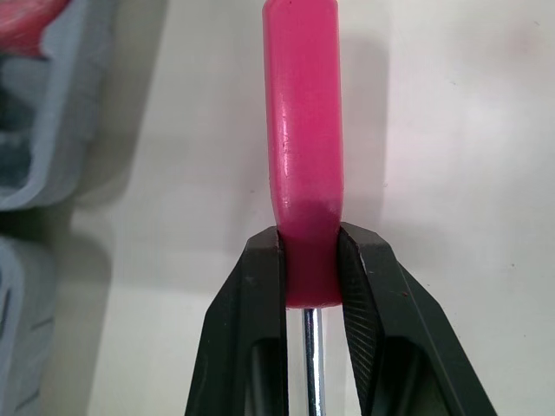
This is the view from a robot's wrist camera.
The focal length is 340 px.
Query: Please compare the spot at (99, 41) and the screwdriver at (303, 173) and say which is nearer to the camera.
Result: The screwdriver at (303, 173) is nearer the lens.
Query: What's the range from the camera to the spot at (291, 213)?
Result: Roughly 8.6 cm from the viewpoint.
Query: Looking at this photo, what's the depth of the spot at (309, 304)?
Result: Approximately 8.8 cm.
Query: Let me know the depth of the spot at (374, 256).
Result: Close to 7.4 cm.
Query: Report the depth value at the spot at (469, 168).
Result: Somewhere near 11.2 cm.
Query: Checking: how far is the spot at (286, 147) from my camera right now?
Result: Roughly 8.6 cm.
